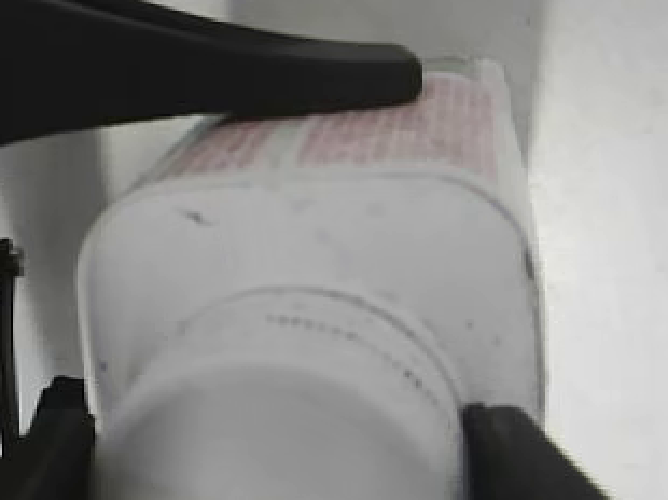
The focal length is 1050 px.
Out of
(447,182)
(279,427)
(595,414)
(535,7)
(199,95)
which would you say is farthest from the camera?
(595,414)

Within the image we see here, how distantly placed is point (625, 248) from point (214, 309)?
12.7 centimetres

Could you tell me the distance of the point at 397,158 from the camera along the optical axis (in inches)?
4.86

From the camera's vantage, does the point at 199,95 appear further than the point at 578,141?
No

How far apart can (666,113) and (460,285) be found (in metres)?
0.11

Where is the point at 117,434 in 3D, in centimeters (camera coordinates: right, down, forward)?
(-2.1, 1.8, 10.0)

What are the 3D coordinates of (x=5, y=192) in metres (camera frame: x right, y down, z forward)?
(-0.073, -0.013, 0.234)

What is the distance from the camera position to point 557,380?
0.23m

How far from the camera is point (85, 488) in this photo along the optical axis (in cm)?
10.5

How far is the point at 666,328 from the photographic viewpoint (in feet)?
0.72

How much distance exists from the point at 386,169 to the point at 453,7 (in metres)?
0.09

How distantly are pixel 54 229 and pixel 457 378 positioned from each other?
0.14 meters

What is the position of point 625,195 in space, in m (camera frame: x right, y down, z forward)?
(0.058, -0.011, 0.212)

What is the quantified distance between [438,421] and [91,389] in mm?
50

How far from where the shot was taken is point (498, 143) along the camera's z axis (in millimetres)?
148

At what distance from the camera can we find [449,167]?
12.0cm

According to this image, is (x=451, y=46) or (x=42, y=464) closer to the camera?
(x=42, y=464)

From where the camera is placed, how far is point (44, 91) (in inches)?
5.48

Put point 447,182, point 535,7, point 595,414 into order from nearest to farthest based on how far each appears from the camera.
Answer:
point 447,182 < point 535,7 < point 595,414

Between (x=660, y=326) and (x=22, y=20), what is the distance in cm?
14.4

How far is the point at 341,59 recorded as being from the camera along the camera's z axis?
0.15m

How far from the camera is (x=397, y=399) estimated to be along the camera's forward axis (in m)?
0.10

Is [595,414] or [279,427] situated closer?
[279,427]
